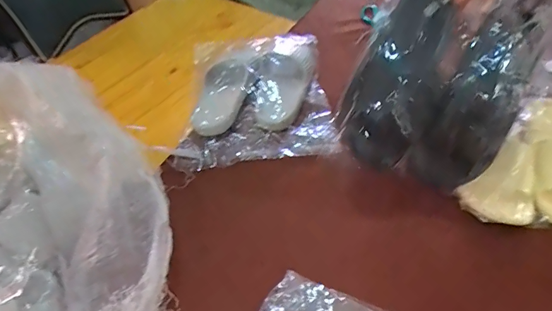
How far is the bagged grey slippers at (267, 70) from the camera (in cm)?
76.0
